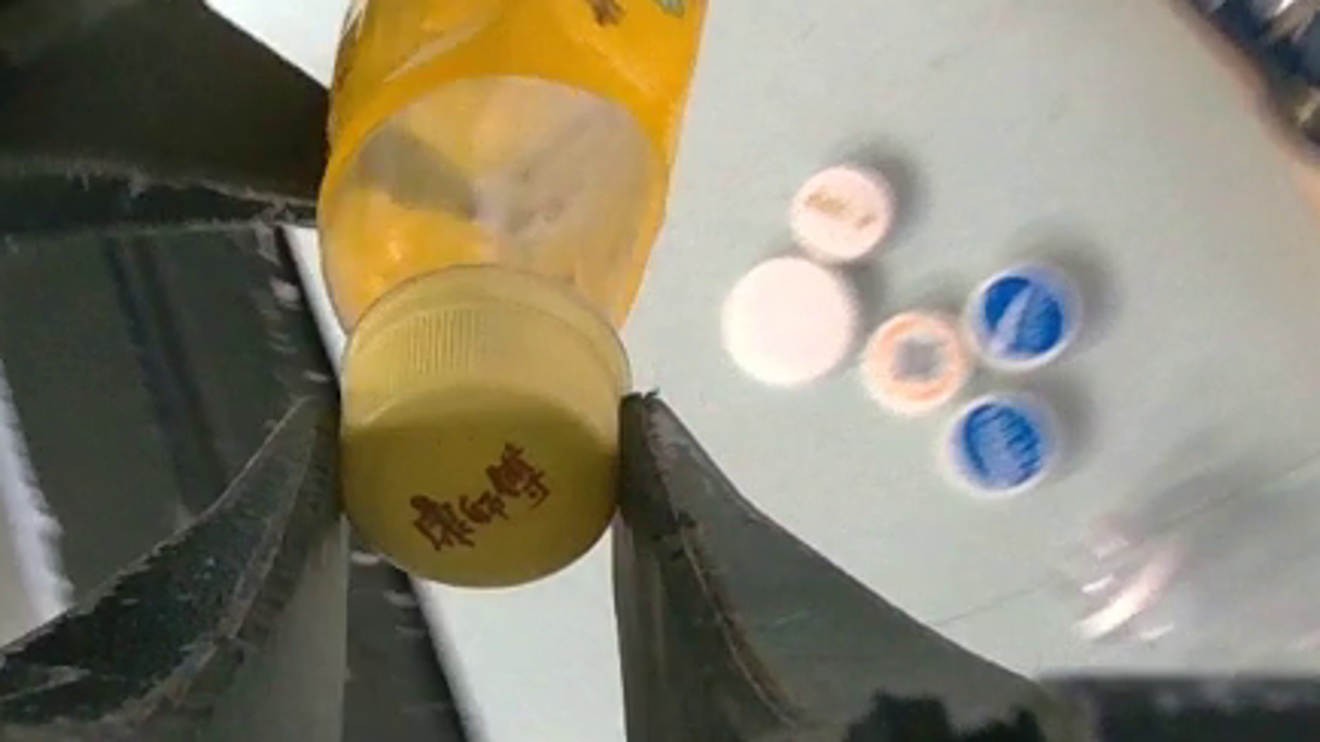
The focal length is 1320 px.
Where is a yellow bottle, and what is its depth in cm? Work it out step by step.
Position in the image: (530, 1)
Opposite edges: (327, 184), (651, 242)
Span in pixels = sqrt((651 - 327)^2 + (242 - 184)^2) = 329 px
True span: about 4.0 cm
Depth = focal length * true span / span in pixels = 1320 * 4.0 / 329 = 16.0 cm
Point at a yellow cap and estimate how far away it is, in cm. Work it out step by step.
Position in the image: (485, 375)
Opposite edges: (485, 266), (485, 585)
Span in pixels = 585 - 266 = 319 px
True span: about 3.2 cm
Depth = focal length * true span / span in pixels = 1320 * 3.2 / 319 = 13.2 cm
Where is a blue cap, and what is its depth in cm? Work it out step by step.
Position in the image: (996, 445)
Opposite edges: (945, 456), (1052, 434)
Span in pixels = sqrt((1052 - 945)^2 + (456 - 434)^2) = 109 px
True span: about 3.0 cm
Depth = focal length * true span / span in pixels = 1320 * 3.0 / 109 = 36.3 cm
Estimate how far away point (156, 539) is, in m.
0.453
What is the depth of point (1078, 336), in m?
0.379
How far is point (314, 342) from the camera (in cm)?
45.1
